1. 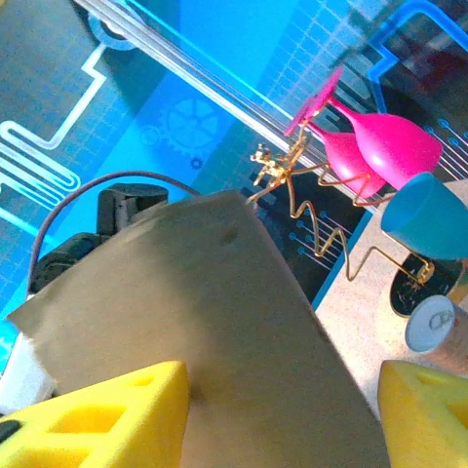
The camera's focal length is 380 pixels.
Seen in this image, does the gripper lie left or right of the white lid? Left.
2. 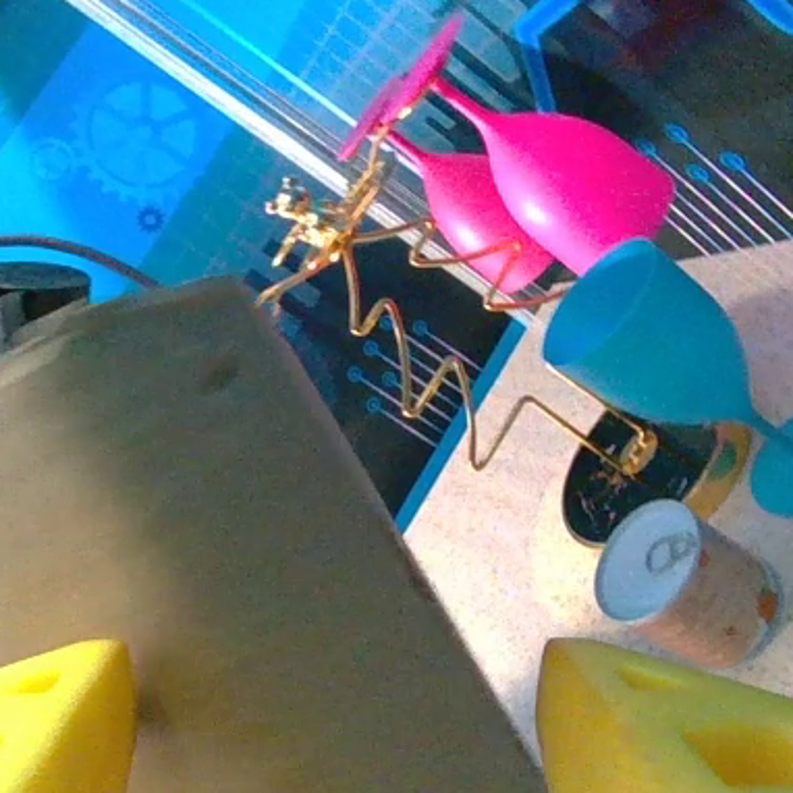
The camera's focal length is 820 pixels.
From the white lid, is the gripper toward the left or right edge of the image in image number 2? Left.
